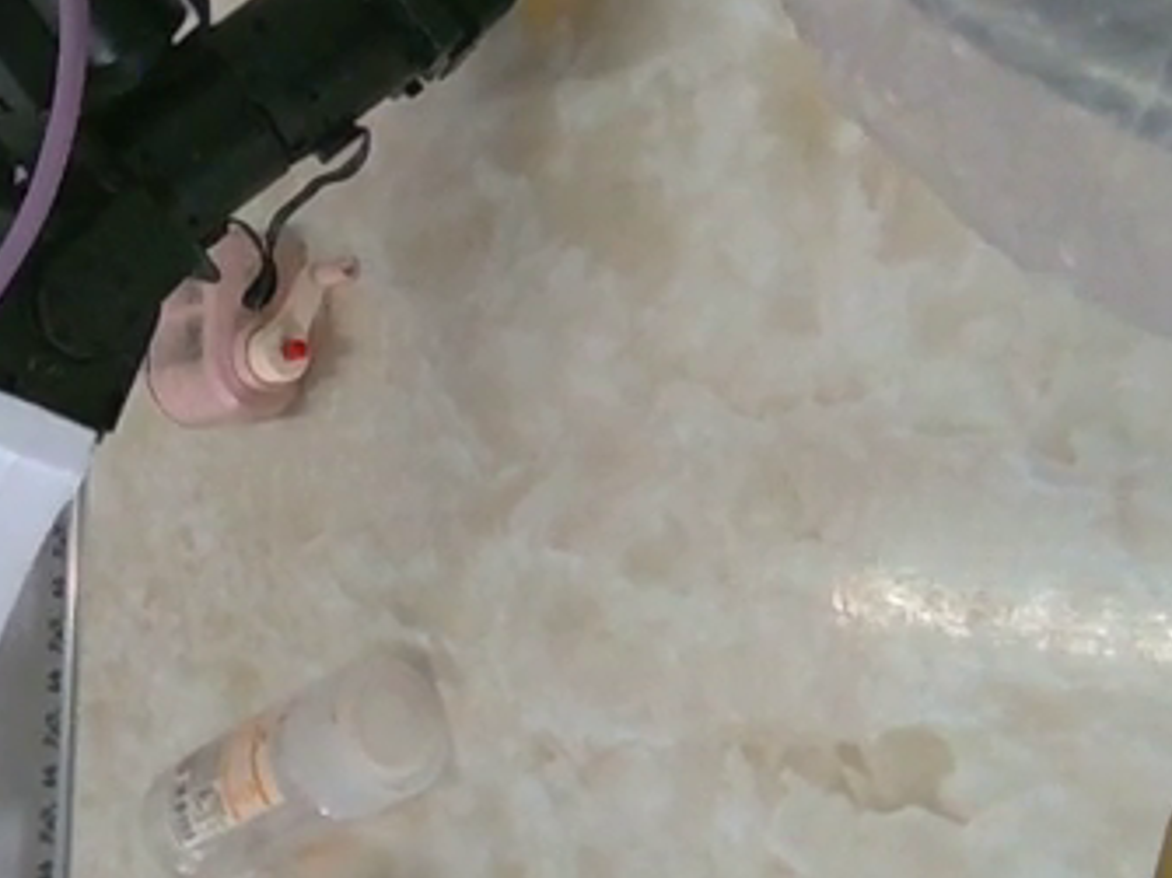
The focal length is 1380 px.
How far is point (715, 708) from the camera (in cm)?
46.8
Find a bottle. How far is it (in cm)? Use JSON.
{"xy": [351, 750], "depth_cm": 53.1}
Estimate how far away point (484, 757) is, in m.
0.545
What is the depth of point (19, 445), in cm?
42.1
